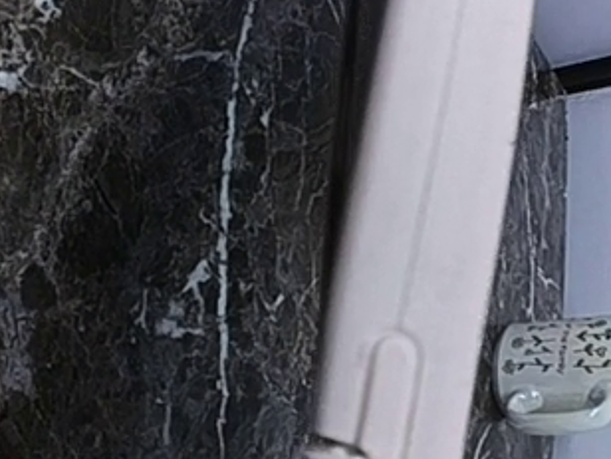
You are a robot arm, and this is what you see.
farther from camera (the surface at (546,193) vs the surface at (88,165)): The surface at (546,193)
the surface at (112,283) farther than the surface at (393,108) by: 22 cm
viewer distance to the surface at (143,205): 28 cm
